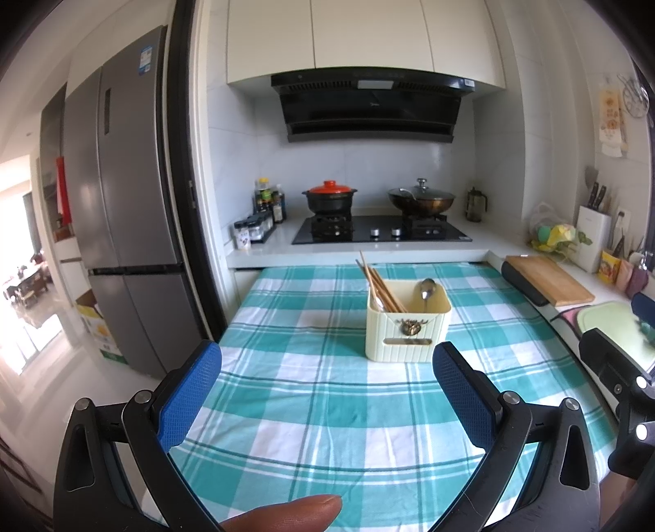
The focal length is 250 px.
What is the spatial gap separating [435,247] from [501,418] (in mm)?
920

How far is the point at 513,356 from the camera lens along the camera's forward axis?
432 mm

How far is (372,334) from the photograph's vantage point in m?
0.466

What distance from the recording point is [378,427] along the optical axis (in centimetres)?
34.9

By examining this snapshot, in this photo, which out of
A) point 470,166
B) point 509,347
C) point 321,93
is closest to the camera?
point 509,347

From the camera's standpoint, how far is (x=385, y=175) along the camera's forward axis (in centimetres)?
131.2

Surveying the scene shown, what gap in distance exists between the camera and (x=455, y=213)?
1.347 metres

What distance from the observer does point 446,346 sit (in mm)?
99

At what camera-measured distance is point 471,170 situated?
123.2 centimetres

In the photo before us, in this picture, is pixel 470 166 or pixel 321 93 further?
pixel 470 166

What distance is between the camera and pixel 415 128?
110.5 cm

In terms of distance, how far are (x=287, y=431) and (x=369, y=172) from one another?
129.0cm

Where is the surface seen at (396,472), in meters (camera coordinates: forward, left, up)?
(0.269, -0.103, -0.291)

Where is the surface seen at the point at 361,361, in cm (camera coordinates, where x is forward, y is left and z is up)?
(49.5, -7.4, -18.6)

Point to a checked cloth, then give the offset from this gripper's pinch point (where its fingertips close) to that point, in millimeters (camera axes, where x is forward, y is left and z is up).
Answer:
[328, 409], offset (260, -5, -205)

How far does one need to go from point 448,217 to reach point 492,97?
0.752 meters

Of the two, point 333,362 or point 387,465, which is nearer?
point 387,465

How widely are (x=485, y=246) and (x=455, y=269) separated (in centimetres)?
20.4
